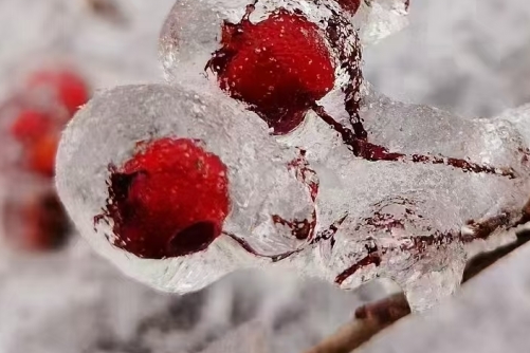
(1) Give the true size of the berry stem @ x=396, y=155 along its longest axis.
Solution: The maximum extent of the berry stem @ x=396, y=155 is roughly 1.6 centimetres.
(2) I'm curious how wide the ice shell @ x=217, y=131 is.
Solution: The ice shell @ x=217, y=131 measures 1.8 centimetres across.
